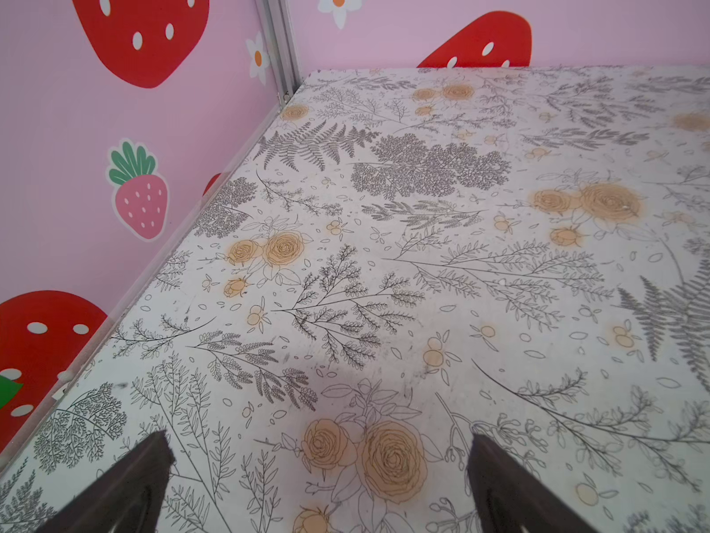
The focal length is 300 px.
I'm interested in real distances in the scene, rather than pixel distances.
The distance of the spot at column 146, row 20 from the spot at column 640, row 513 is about 498 mm.
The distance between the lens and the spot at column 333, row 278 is 248 mm.
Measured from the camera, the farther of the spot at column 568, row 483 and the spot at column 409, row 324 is the spot at column 409, row 324.
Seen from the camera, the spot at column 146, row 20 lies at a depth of 283 mm.
